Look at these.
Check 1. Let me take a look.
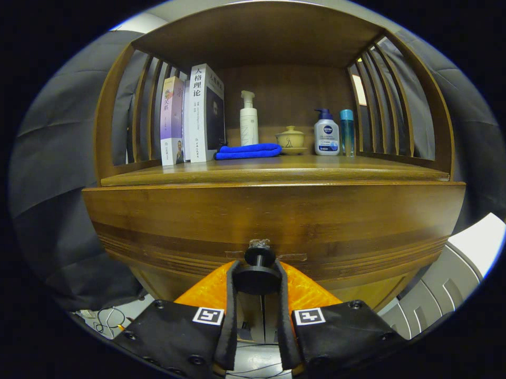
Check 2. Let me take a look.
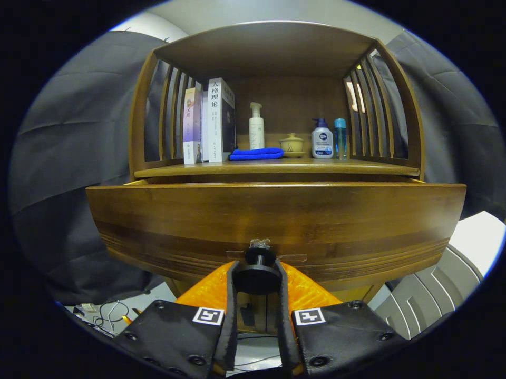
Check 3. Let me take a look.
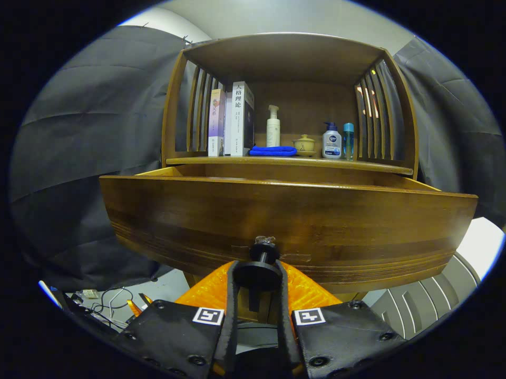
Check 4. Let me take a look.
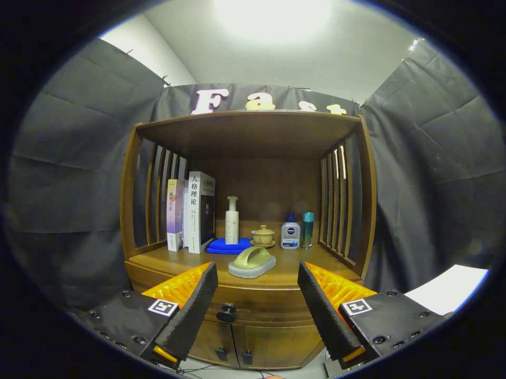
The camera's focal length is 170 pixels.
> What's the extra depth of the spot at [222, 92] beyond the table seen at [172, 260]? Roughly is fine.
95 cm
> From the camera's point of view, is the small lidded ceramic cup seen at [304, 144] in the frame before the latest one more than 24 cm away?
yes
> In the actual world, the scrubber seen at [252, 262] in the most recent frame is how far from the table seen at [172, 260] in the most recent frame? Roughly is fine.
21 cm
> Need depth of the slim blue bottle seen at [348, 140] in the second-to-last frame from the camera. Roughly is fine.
48 cm
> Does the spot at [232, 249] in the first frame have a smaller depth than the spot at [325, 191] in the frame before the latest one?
no
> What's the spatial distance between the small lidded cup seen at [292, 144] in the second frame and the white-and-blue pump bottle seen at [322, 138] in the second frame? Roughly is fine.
9 cm
